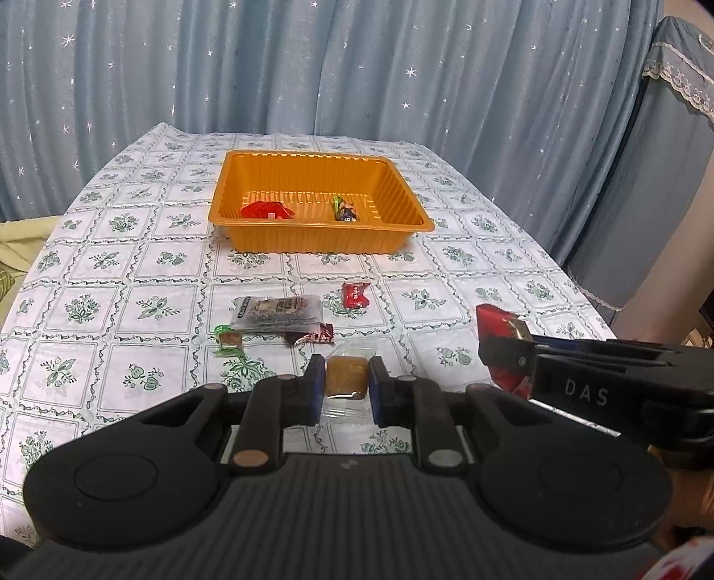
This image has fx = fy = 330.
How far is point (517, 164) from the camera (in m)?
1.126
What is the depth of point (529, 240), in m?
0.565
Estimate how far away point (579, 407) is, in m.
0.097
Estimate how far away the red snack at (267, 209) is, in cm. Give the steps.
Real size ≈ 7.2 cm
Edge pixels: (240, 209), (290, 209)
Apparent size = 290 − 240 = 50 px
Depth = focal length × real size ÷ apparent size = 330 × 7.2 ÷ 50 = 47.5 cm
